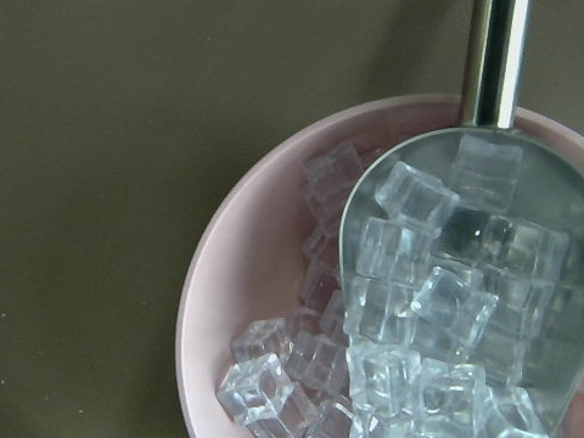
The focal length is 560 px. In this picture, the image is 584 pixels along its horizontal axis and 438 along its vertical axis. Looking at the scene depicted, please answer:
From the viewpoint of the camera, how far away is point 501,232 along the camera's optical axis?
222 millimetres

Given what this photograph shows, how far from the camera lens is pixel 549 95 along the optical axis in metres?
0.305

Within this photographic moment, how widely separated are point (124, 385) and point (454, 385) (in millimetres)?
198

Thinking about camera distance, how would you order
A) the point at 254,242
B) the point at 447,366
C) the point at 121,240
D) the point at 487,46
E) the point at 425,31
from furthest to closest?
the point at 121,240 > the point at 425,31 > the point at 254,242 > the point at 447,366 > the point at 487,46

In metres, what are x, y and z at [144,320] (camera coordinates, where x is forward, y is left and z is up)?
(0.330, 0.086, -0.059)

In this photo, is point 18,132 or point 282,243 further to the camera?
point 18,132

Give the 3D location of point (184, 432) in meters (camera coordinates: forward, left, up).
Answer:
(0.327, 0.062, -0.123)

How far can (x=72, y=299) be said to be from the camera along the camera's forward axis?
33.5 cm

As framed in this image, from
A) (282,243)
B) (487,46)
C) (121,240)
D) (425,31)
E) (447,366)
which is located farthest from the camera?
(121,240)

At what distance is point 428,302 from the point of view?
0.225 meters

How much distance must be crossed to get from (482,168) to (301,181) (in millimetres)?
81

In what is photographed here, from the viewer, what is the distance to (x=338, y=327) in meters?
0.265

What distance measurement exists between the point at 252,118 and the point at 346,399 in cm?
16.1

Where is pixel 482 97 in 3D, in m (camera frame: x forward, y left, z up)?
(0.194, -0.066, 0.042)

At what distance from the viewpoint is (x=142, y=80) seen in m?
0.330

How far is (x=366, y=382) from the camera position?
0.229 meters

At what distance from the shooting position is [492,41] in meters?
0.189

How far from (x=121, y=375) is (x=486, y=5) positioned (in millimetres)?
273

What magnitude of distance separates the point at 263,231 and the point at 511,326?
0.373 feet

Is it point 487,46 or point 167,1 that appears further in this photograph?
point 167,1

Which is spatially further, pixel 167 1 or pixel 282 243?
pixel 167 1

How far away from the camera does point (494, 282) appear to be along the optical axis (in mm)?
224

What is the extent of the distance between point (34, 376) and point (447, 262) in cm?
25.4
